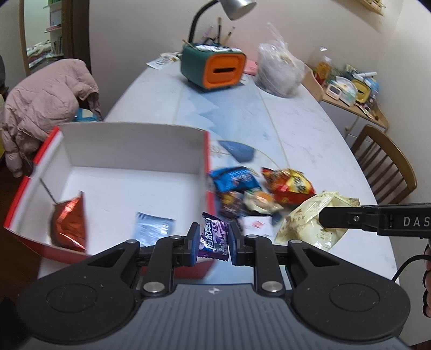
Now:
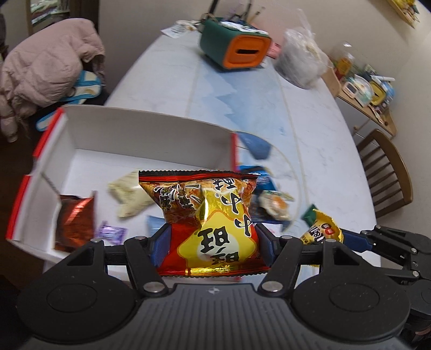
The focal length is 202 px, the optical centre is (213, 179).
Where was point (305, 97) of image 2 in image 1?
[287, 105]
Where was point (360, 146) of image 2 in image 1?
[355, 146]
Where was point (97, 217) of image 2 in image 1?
[89, 221]
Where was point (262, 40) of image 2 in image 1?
[236, 57]
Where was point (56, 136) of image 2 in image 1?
[53, 149]
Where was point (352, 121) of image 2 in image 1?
[341, 122]
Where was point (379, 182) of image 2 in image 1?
[381, 177]
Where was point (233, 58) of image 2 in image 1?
[212, 78]
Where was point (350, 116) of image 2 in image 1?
[338, 117]
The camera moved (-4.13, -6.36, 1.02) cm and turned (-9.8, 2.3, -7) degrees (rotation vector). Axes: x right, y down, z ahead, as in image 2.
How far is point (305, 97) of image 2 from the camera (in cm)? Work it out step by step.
Match in image 1: (287, 105)
Lens distortion: too large to triangulate
Depth by eye ~ 64.0 cm
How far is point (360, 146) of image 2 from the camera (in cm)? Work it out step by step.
Match in image 1: (355, 146)
Lens distortion: too large to triangulate
Depth by eye ~ 90.9 cm
